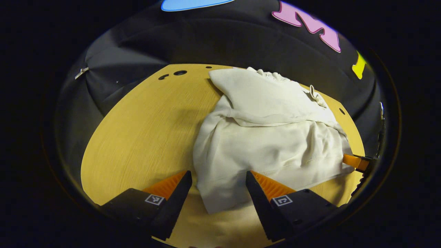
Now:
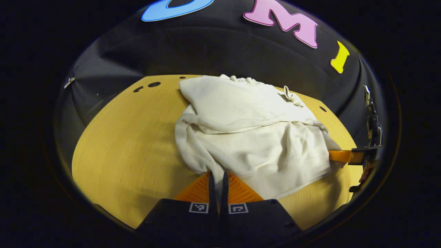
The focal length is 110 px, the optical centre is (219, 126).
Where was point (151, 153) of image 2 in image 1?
[184, 142]
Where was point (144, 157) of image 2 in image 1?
[175, 146]
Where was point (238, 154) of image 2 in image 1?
[270, 147]
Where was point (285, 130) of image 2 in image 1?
[309, 129]
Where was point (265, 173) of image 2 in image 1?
[290, 167]
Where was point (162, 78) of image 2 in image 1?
[188, 67]
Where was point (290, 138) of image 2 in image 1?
[315, 137]
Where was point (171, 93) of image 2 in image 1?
[199, 82]
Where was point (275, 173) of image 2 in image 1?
[298, 168]
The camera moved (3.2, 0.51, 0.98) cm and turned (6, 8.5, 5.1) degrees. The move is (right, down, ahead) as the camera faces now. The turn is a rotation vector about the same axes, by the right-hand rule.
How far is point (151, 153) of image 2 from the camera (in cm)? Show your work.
Match in image 1: (184, 142)
Lens distortion: too large to triangulate
Estimated depth ≈ 15.7 cm
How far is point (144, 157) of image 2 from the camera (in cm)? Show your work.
Match in image 1: (175, 146)
Lens distortion: too large to triangulate
Estimated depth ≈ 14.8 cm
